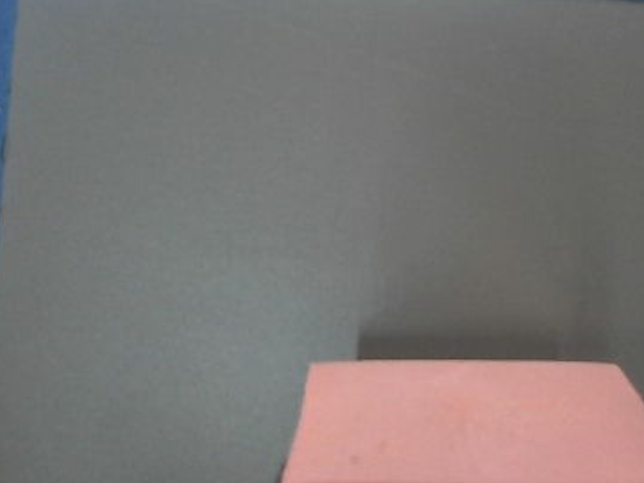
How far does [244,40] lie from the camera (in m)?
0.19

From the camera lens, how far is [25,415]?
205mm

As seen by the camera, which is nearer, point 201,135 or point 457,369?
point 457,369

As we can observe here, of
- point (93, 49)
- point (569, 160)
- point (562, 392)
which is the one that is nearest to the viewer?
point (562, 392)

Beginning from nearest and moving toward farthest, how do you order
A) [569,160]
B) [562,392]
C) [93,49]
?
[562,392], [569,160], [93,49]

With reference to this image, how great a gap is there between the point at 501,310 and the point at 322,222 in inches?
1.75

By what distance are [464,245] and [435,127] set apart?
2.7 cm

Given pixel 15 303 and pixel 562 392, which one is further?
pixel 15 303

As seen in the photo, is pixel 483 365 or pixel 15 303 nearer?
pixel 483 365

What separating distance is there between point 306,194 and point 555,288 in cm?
5.9

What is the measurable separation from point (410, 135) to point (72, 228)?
0.08m

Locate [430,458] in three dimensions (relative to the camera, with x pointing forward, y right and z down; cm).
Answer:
(12.4, 1.6, 3.2)

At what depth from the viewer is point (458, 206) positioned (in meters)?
0.18

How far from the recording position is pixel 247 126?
0.19m

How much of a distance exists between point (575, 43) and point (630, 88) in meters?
0.02

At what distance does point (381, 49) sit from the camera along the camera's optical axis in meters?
0.18

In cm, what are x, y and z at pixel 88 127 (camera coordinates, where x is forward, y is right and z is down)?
(20.0, -5.4, -2.7)

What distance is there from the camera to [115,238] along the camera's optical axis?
19.9 cm

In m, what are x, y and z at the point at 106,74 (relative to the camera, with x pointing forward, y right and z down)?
(0.198, -0.050, -0.039)

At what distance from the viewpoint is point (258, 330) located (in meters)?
0.19

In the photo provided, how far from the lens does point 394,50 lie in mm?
184

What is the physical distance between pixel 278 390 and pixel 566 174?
0.08m

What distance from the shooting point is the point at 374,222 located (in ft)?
0.61
